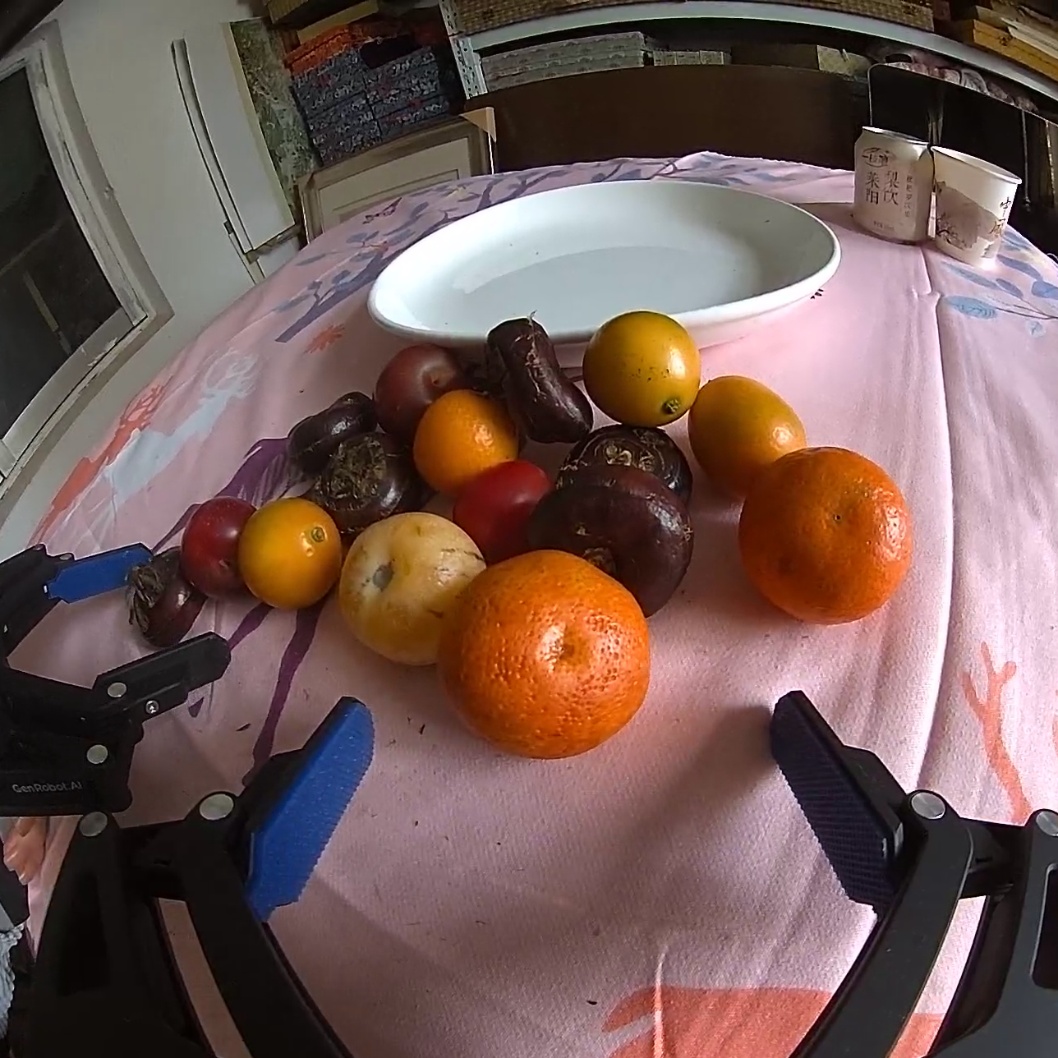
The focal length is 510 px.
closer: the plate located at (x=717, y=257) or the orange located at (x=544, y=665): the orange
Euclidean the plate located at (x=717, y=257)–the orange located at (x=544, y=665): 27 centimetres
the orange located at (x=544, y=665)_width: 4 centimetres
